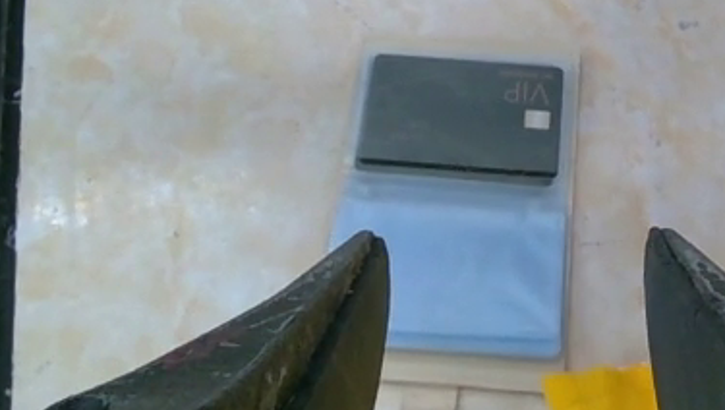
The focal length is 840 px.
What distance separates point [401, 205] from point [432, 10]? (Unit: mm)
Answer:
It's about 107 mm.
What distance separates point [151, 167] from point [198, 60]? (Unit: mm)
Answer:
It's about 56 mm.
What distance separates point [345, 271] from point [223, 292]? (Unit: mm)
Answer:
It's about 245 mm.
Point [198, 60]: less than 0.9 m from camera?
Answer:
yes
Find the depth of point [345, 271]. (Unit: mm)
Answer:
It's roughly 124 mm from the lens.
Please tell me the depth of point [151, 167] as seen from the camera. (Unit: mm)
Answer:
389 mm, roughly.
